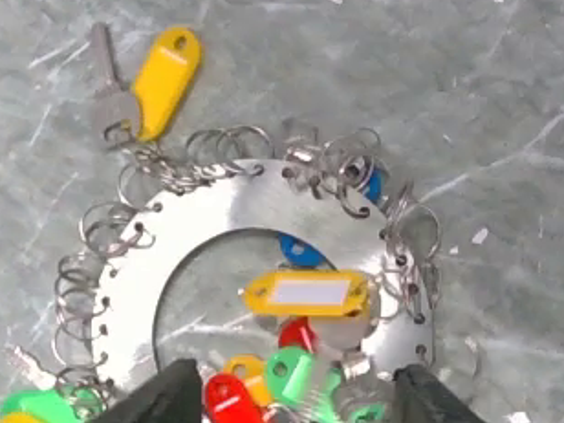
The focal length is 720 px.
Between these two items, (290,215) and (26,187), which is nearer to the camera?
(290,215)

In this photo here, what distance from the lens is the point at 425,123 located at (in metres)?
0.28

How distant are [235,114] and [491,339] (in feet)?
0.44

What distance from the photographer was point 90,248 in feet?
1.01

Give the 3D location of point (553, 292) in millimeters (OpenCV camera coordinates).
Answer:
(101, 30, 260)

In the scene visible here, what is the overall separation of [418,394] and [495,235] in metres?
0.16

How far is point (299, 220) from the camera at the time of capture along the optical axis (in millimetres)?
287

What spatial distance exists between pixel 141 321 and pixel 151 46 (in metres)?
0.11

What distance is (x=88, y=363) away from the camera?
304 mm

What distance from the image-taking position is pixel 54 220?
314mm

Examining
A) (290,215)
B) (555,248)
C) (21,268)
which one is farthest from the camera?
(21,268)

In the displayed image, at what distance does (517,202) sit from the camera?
0.27 meters

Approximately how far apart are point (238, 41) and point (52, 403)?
16.9 centimetres

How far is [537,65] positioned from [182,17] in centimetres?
14.3

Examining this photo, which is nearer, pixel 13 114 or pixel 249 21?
pixel 249 21

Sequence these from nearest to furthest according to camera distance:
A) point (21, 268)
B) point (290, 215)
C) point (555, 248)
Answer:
point (555, 248) < point (290, 215) < point (21, 268)

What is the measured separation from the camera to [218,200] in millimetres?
296

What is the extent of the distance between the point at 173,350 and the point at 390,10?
0.16m

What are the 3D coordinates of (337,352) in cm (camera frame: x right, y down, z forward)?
(2.2, 5.5, 27.5)

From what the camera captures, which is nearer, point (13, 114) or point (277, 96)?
point (277, 96)

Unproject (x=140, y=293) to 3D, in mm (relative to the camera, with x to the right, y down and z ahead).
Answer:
(-58, 34, 299)

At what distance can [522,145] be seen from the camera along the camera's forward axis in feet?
0.88

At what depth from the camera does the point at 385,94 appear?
0.28 m
